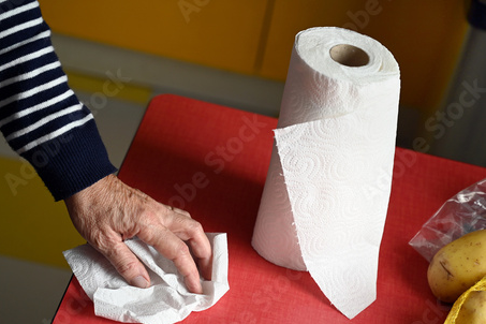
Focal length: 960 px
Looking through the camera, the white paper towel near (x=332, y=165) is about 93.6 cm away.
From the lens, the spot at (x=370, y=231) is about 100.5 cm away.
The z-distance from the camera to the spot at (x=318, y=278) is 98.4 cm.
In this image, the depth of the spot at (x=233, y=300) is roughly 97.3 cm.
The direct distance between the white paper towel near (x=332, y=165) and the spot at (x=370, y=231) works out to 10.8 cm.
